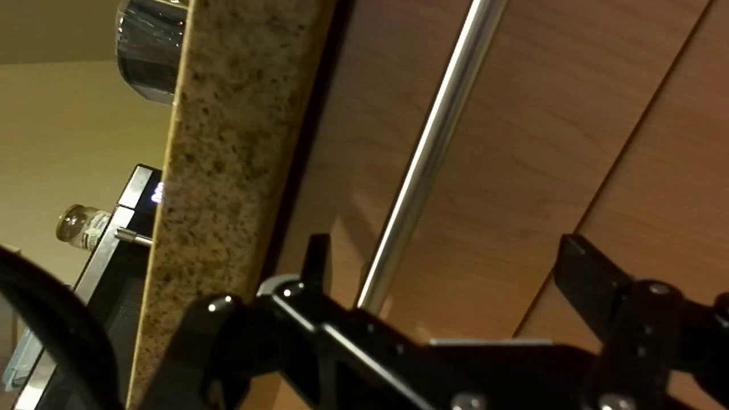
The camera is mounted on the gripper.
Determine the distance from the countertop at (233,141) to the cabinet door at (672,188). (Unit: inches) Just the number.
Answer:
7.2
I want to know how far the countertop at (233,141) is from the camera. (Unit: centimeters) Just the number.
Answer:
14.6
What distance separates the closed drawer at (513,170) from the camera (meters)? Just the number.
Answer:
0.181
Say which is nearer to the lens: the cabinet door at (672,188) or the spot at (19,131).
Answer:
cabinet door at (672,188)
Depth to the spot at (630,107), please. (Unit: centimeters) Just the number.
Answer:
17.0
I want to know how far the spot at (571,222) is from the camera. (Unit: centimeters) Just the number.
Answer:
19.0
